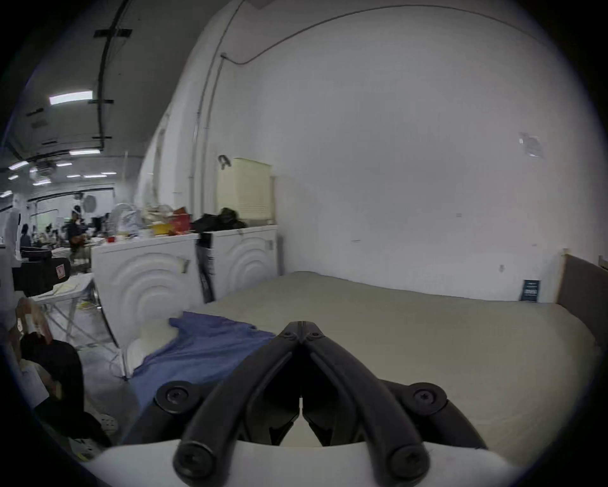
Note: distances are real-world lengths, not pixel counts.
spatial distance pixel 245,225 to pixel 385,349 - 1028mm.
larger camera distance pixel 385,349 or pixel 433,243 - Pixel 433,243.
estimated depth of pixel 162,283 - 662mm.
pixel 281,134 camera range - 1363mm.
viewer distance to pixel 182,339 - 482mm.
pixel 245,225 observed depth - 1136mm.
